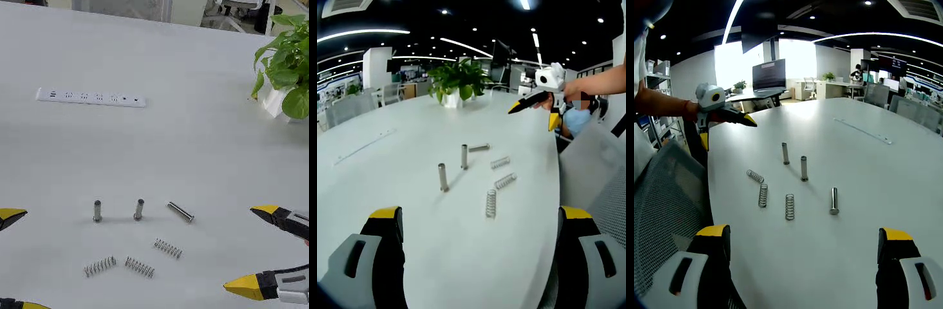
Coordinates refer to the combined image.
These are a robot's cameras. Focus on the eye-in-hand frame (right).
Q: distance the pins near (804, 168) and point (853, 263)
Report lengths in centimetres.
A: 20.0cm.
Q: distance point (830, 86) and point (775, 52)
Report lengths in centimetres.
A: 211.5cm.
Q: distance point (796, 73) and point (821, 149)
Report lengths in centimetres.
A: 469.7cm.
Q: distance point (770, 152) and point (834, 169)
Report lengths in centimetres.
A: 19.3cm.
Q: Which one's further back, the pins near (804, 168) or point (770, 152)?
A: Point (770, 152).
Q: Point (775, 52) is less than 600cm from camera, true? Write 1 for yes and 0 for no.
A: 1
